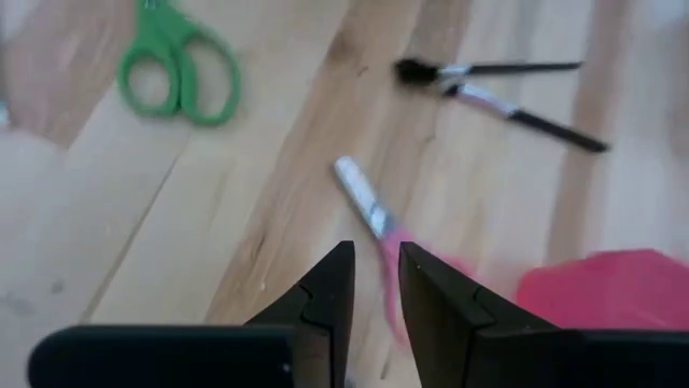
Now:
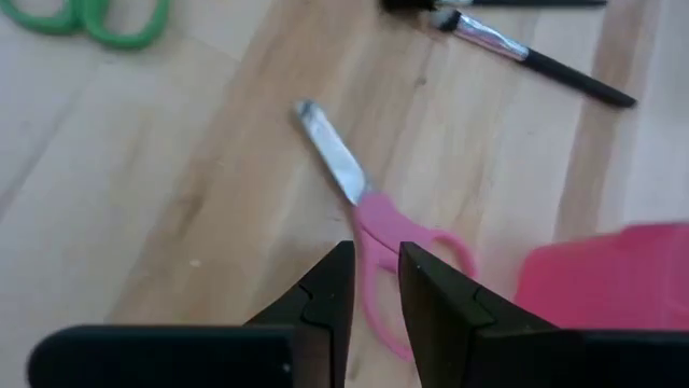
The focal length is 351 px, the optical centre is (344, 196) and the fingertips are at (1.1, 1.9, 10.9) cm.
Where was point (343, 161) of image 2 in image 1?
[372, 204]
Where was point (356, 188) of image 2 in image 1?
[383, 224]
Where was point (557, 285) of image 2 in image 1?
[544, 301]
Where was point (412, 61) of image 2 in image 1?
[424, 122]
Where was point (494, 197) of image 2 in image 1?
[493, 230]
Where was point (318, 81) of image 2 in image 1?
[351, 141]
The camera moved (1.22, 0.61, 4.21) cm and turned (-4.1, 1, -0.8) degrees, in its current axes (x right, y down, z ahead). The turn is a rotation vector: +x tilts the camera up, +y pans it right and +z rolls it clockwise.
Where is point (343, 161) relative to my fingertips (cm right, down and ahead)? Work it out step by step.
In image 1: (372, 204)
Lens distortion: small
Corrected for the turn = (372, 204) rotated by (4.1, -1, 0.8) degrees = (366, 179)
Parallax in x = 366 - 343 = 23 px
Pixels from centre = 366 - 344 = 22 px
Depth = (focal length * move right - pixels from centre * move ahead) / parallax = (351 * 1.22 - 22 * 4.21) / 23 = (428.22 - 92.62) / 23 = 335.6 / 23 = 14.6 cm
Right of the camera = (x - centre x) * depth / focal length = (343 - 344) * 14.6 / 351 = 0.0 cm
Down from the camera = (y - centre y) * depth / focal length = (161 - 196) * 14.6 / 351 = -1.5 cm
From the fingertips = (right, down, depth) - fingertips = (0.0, -1.5, 14.6) - (1.1, 1.9, 10.9) = (-1.1, -3.4, 3.7) cm
Would closing now pinch that exact spot? no
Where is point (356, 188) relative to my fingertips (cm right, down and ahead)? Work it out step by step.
In image 1: (383, 224)
Lens distortion: small
Corrected for the turn = (383, 224) rotated by (4.1, -1, 0.8) degrees = (376, 199)
Parallax in x = 376 - 356 = 20 px
Pixels from centre = 376 - 344 = 32 px
Depth = (focal length * move right - pixels from centre * move ahead) / parallax = (351 * 1.22 - 32 * 4.21) / 20 = (428.22 - 134.72) / 20 = 293.5 / 20 = 14.7 cm
Right of the camera = (x - centre x) * depth / focal length = (356 - 344) * 14.7 / 351 = 0.5 cm
Down from the camera = (y - centre y) * depth / focal length = (188 - 196) * 14.7 / 351 = -0.3 cm
From the fingertips = (right, down, depth) - fingertips = (0.5, -0.3, 14.7) - (1.1, 1.9, 10.9) = (-0.6, -2.2, 3.8) cm
Would closing now pinch that exact spot? no
